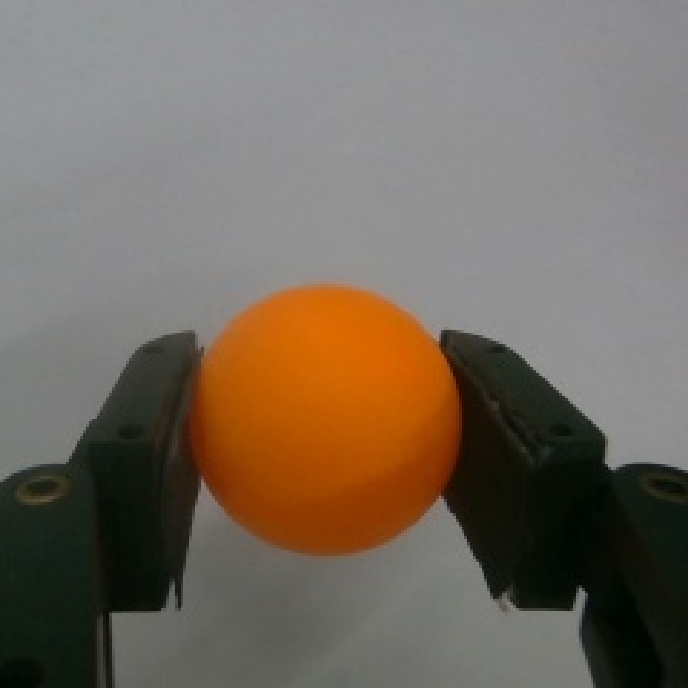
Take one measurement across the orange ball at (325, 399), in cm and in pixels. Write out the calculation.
True size ≈ 3.3 cm
Edges: (325, 288), (325, 551)
Size in the image = 551 - 288 = 263 px
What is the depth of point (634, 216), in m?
0.231
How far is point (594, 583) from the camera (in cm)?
6.1
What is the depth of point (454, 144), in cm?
23.0
